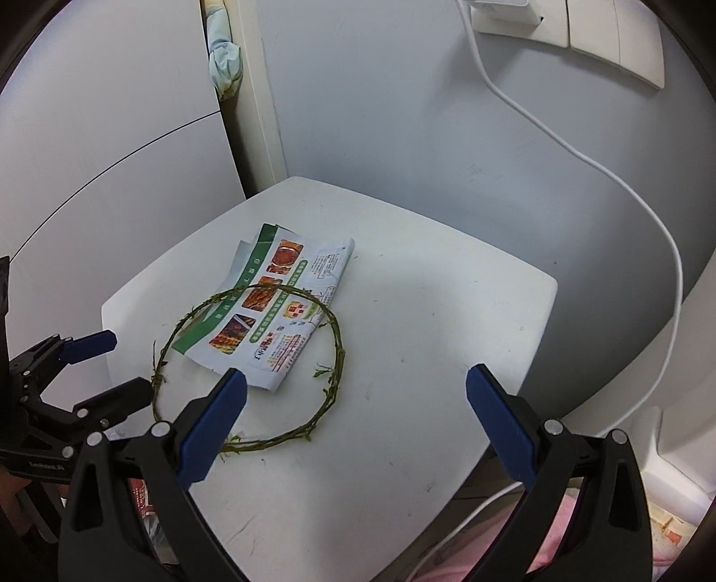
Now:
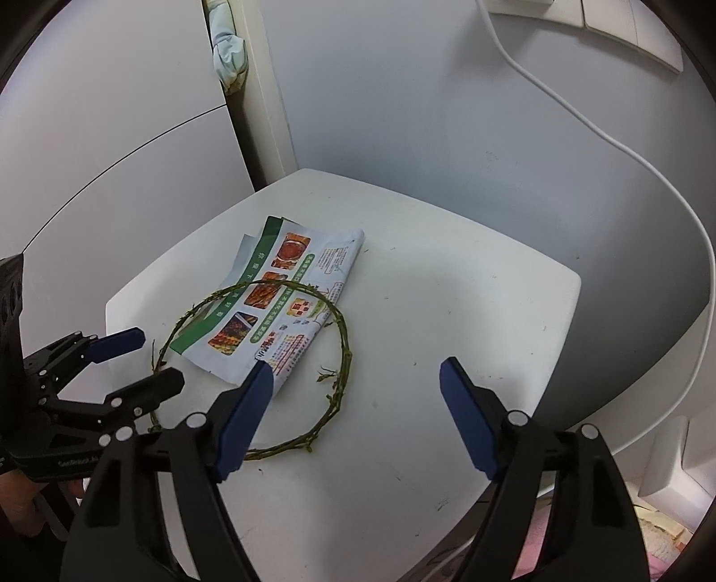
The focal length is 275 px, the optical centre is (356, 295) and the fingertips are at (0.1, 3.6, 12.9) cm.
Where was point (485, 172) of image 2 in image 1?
[468, 184]
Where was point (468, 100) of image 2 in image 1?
[454, 117]
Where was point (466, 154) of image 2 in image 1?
[450, 167]
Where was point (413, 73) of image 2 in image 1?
[403, 89]
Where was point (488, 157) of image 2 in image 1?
[471, 171]
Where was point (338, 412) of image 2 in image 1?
[334, 404]
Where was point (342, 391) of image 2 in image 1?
[337, 385]
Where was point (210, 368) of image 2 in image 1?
[212, 366]
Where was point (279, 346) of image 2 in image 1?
[277, 345]
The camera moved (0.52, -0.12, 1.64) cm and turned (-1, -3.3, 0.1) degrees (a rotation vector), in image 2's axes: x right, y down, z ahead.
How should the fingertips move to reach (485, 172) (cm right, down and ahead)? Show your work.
In image 1: (468, 184)
Lens distortion: too large to triangulate
Estimated depth: about 22.6 cm
Right of the camera: about 12.5 cm
Down from the camera: about -11.9 cm
Offset = (right, down, depth) - fingertips = (12.5, -11.9, 22.6) - (0.1, 3.6, 12.9) = (12.4, -15.5, 9.7) cm
Is that point where the fingertips would close? no
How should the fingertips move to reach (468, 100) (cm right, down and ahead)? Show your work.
In image 1: (454, 117)
Lens distortion: too large to triangulate
Estimated depth: about 18.6 cm
Right of the camera: about 10.1 cm
Down from the camera: about -17.5 cm
Offset = (right, down, depth) - fingertips = (10.1, -17.5, 18.6) - (0.1, 3.6, 12.9) = (10.0, -21.1, 5.7) cm
Is that point where the fingertips would close? no
